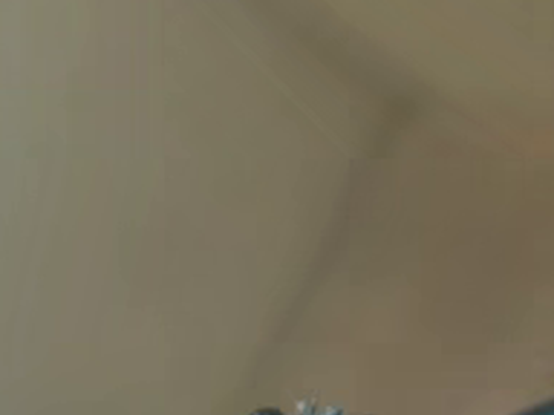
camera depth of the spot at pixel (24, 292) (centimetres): 92.0
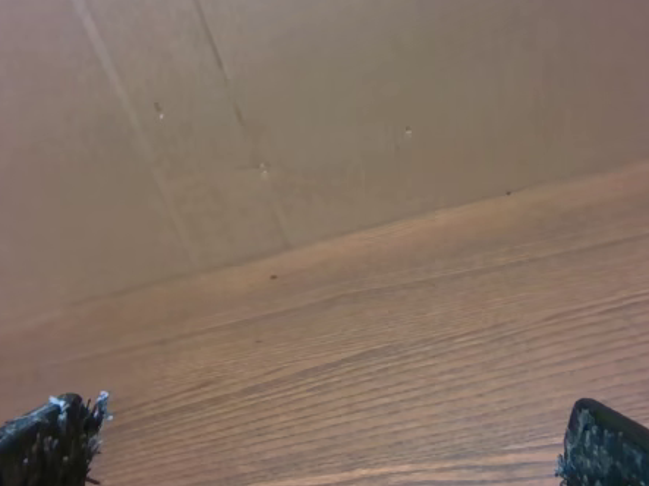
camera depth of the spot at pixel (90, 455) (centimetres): 9.0
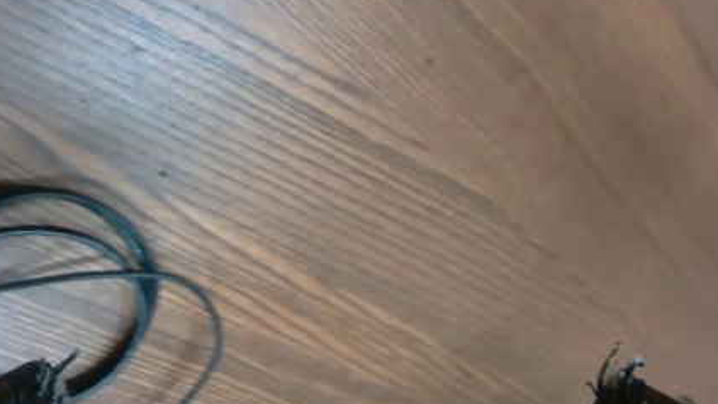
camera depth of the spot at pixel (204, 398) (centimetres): 35.2
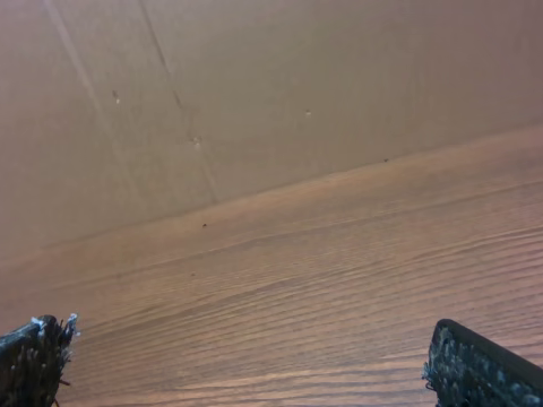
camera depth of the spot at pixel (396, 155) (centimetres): 61.2
